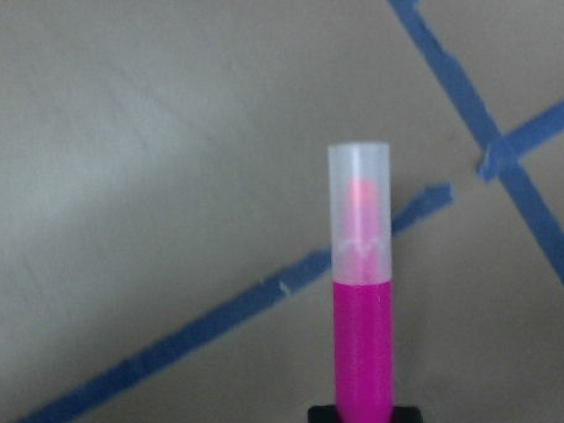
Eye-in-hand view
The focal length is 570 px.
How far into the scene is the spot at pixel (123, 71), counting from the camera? About 203mm.
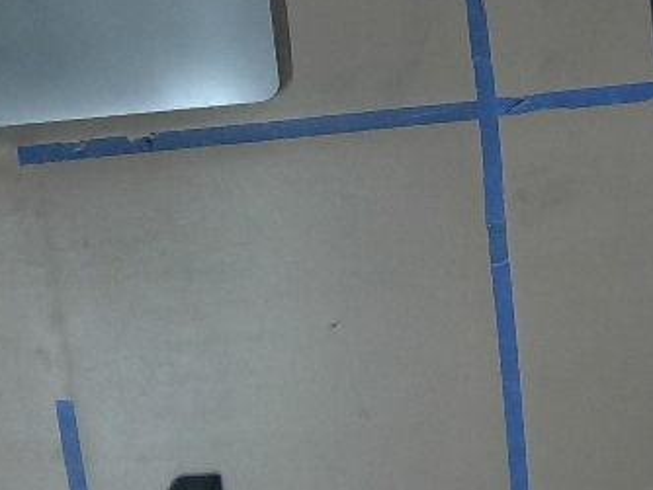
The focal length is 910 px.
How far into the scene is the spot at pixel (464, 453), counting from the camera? About 515mm.
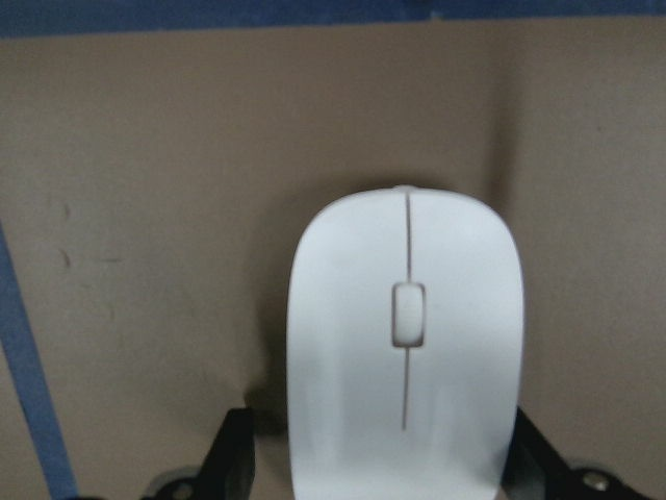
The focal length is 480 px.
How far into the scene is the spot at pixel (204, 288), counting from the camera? About 135mm.
